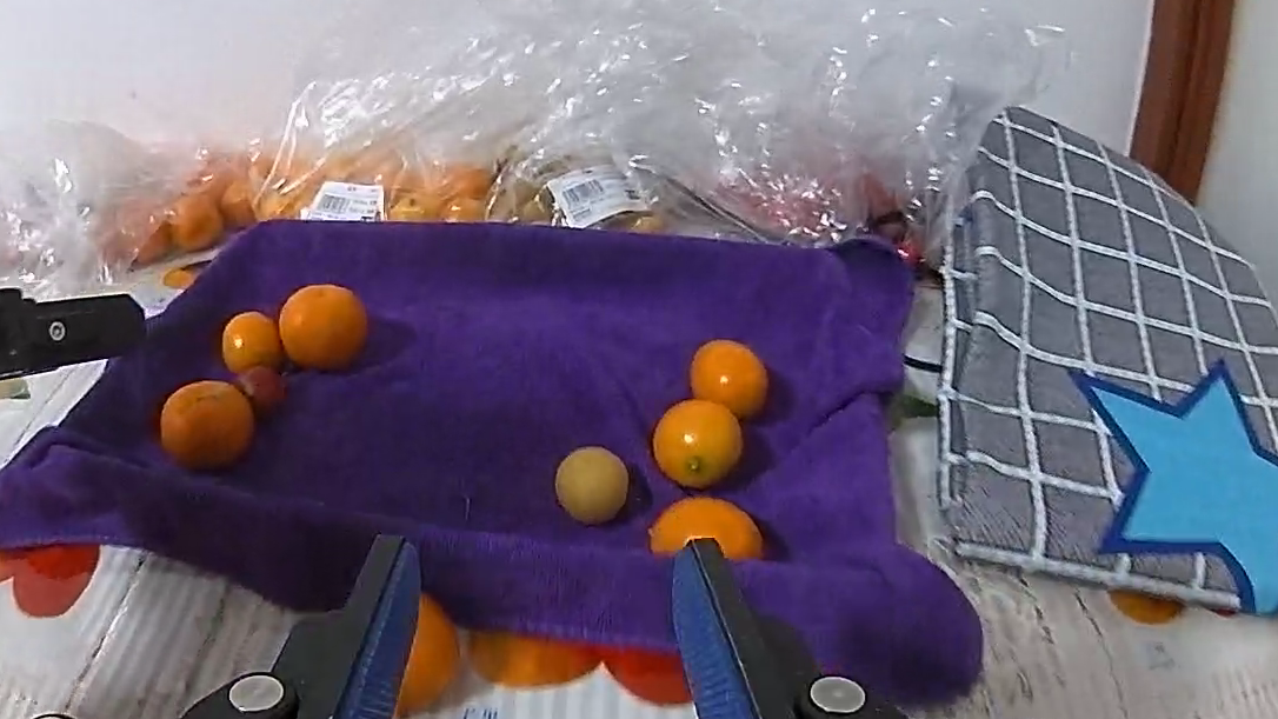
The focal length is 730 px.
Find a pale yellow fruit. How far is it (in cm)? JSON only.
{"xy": [593, 481], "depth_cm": 25.3}
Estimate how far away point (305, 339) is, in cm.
32.8
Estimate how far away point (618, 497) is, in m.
0.253
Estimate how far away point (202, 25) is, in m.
0.489
